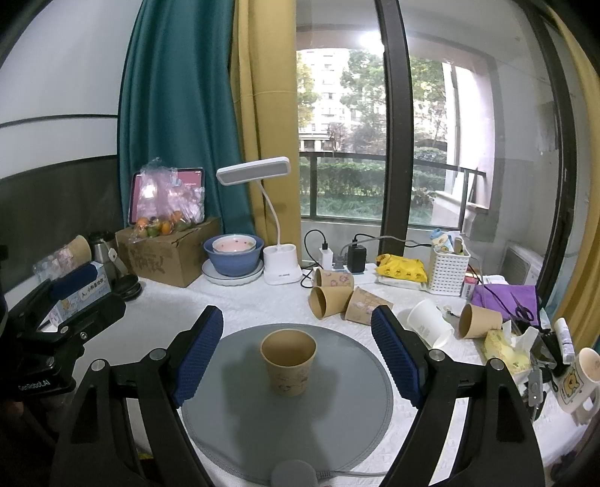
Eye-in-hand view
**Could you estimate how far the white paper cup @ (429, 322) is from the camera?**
35.2 cm, roughly.

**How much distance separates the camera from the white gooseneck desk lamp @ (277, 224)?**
I'd say 60.1 cm.

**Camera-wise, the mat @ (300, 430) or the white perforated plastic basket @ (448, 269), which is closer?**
The mat, I think.

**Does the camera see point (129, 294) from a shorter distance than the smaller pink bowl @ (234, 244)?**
yes

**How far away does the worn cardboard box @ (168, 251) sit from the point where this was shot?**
Roughly 50.4 cm from the viewpoint.

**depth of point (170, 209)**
Roughly 58.8 cm.

